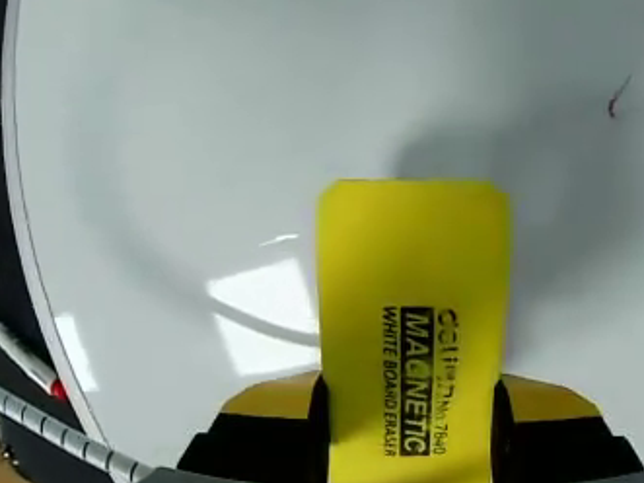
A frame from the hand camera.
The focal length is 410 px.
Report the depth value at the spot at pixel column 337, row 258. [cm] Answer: 9.5
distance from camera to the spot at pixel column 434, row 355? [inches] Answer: 3.6
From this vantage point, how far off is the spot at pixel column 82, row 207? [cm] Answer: 19.6
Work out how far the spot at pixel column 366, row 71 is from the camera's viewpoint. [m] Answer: 0.158
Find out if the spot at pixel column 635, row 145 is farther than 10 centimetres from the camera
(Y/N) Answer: Y
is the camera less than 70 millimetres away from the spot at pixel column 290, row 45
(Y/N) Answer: N
